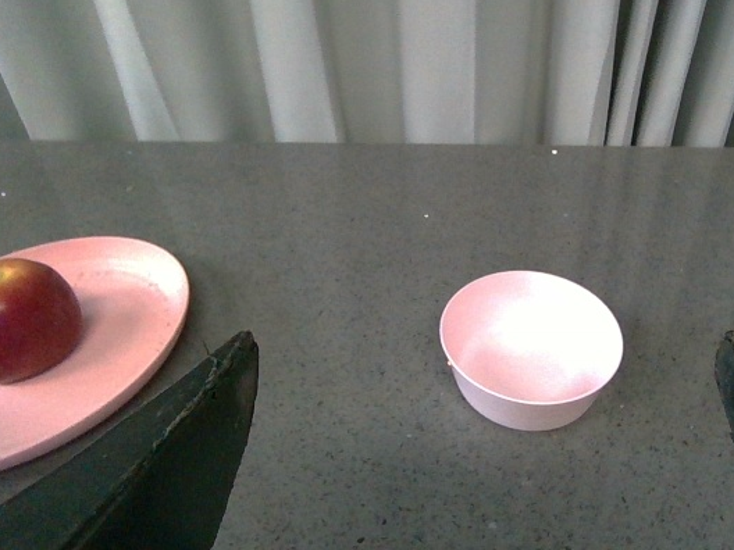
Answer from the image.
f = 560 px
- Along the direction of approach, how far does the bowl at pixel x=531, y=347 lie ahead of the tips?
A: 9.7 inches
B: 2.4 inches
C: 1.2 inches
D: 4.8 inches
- A
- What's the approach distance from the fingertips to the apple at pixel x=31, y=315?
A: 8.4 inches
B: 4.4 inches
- A
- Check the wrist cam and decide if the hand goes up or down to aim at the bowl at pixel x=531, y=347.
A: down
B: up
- A
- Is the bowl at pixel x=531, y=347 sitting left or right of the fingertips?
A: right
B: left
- A
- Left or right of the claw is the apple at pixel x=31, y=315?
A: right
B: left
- B
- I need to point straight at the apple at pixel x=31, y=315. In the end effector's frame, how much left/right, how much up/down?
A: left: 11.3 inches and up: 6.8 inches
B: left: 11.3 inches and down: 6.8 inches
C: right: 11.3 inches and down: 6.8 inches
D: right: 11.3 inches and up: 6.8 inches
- B
